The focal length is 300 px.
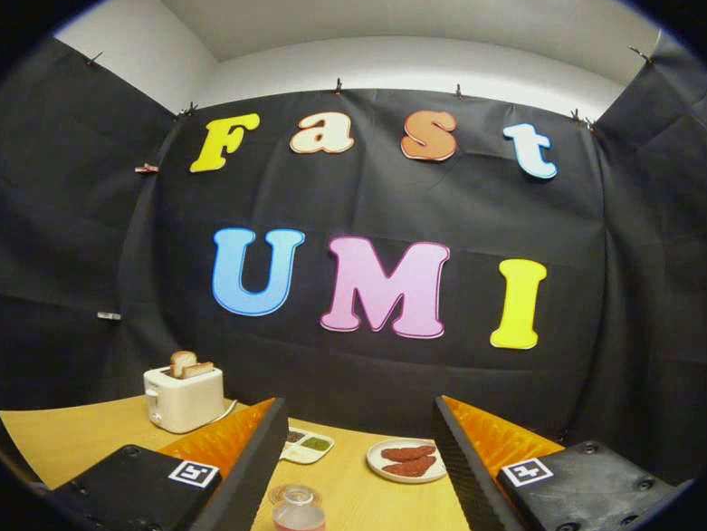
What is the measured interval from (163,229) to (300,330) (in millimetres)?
743

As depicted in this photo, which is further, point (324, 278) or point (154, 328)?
point (154, 328)

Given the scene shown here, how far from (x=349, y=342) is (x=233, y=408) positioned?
424 millimetres

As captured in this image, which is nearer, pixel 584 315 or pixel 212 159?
pixel 584 315

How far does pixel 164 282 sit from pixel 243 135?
2.359 ft

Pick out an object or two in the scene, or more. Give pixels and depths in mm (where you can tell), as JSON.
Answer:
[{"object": "small divided dish", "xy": [307, 446], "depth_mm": 513}, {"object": "cream toaster", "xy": [184, 398], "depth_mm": 520}, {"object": "white round plate", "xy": [380, 463]}]

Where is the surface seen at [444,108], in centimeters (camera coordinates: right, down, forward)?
(31.4, -65.3, 89.1)

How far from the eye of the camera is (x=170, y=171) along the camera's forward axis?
42.41 inches

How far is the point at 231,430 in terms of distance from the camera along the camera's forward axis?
9.3 centimetres

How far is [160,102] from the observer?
1082 mm

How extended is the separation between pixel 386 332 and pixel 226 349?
50.4 cm

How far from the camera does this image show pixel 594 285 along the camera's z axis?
66.8cm

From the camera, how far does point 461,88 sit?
0.92 m

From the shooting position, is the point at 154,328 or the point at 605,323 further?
the point at 154,328

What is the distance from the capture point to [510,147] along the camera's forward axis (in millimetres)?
813

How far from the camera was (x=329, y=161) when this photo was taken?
916 mm

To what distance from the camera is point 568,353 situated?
64.3 centimetres

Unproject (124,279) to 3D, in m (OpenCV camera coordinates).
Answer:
(-0.946, 0.050, 0.955)
